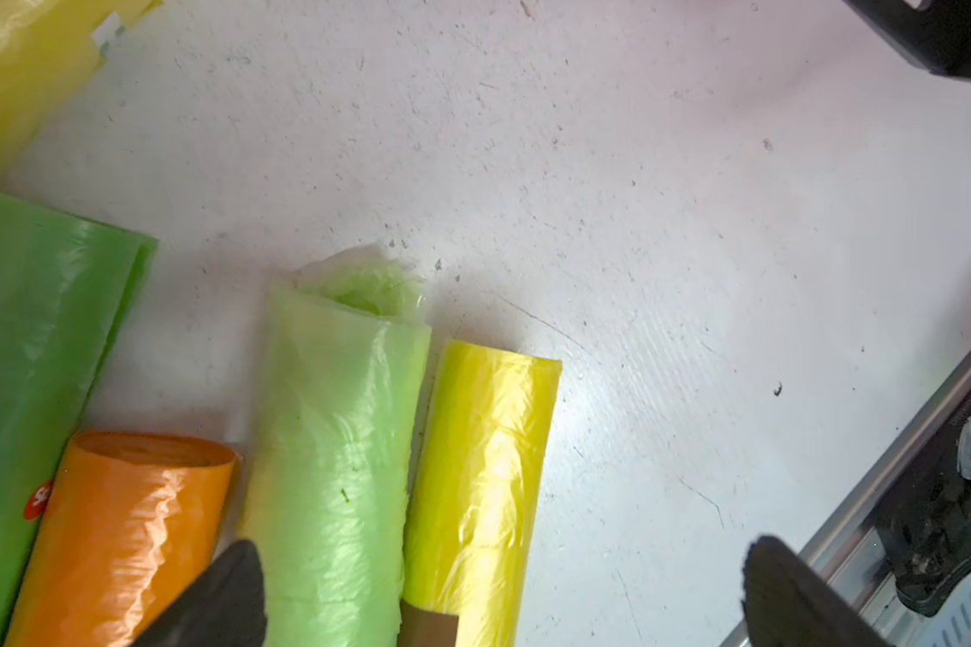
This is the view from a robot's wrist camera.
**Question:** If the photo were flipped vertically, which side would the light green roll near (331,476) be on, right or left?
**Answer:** Left.

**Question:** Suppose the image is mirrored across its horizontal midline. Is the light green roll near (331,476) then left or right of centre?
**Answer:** Left.

